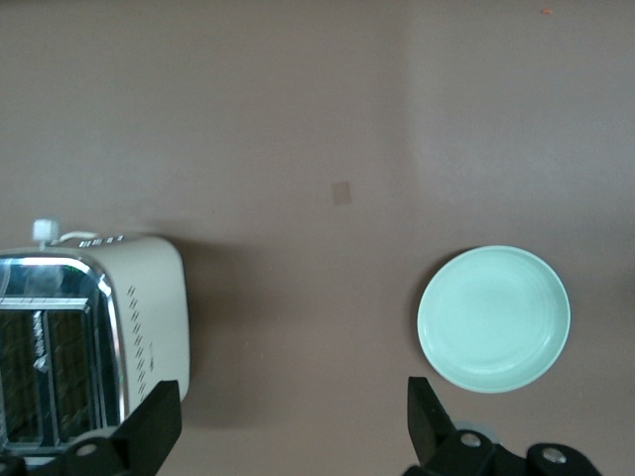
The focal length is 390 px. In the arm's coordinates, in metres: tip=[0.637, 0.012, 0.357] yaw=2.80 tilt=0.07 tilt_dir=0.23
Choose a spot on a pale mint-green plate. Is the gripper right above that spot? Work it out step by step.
Pale mint-green plate: at (494, 317)
Spot straight below the gripper: (329, 253)
Error right in the image ~ 0.224 m
Error up in the image ~ -0.089 m
Image right, in the arm's axes = (cos(yaw), sin(yaw)) = (cos(2.80), sin(2.80)) = (-0.942, 0.335)
Image up, in the arm's axes = (-sin(yaw), cos(yaw)) = (-0.335, -0.942)
Move = error right * image right + error up * image up = 0.224 * (-0.942, 0.335) + (-0.089) * (-0.335, -0.942) = (-0.181, 0.159) m
Goal = tip + move = (0.637, 0.012) + (-0.181, 0.159) = (0.456, 0.171) m
Length of the move = sqrt((-0.181)**2 + 0.159**2) = 0.241 m
Lined up (within 0.02 m)? 0.241 >= 0.02, so no
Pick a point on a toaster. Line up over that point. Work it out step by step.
Toaster: at (93, 306)
Spot straight below the gripper: (329, 253)
Error right in the image ~ -0.214 m
Error up in the image ~ -0.019 m
Image right, in the arm's axes = (cos(yaw), sin(yaw)) = (cos(2.80), sin(2.80)) = (-0.942, 0.335)
Image up, in the arm's axes = (-sin(yaw), cos(yaw)) = (-0.335, -0.942)
Move = error right * image right + error up * image up = -0.214 * (-0.942, 0.335) + (-0.019) * (-0.335, -0.942) = (0.208, -0.054) m
Goal = tip + move = (0.637, 0.012) + (0.208, -0.054) = (0.845, -0.042) m
Length of the move = sqrt(0.208**2 + (-0.054)**2) = 0.215 m
Lined up before moving (within 0.02 m)? 0.215 >= 0.02, so no
